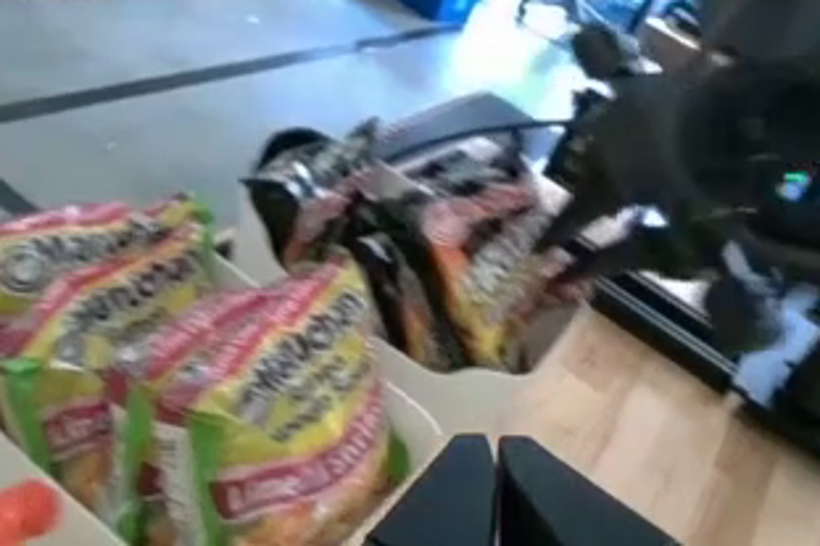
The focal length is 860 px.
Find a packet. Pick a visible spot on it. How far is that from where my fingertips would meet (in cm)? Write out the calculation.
Where the fingertips would meet: at (494, 477), depth ≈ 11.0 cm
Packet: at (280, 452), depth ≈ 29.7 cm
Ahead = object depth − fingertip depth = 29.7 − 11.0 = 18.7 cm
Right of the fingertips ≈ -5.7 cm
Down from the fingertips ≈ 2.4 cm
Distance = √(ahead² + right² + down²) = √(18.7² + (-5.7)² + 2.4²) = 19.7 cm
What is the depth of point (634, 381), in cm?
65.7
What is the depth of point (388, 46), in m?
3.573
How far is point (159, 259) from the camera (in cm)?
36.3
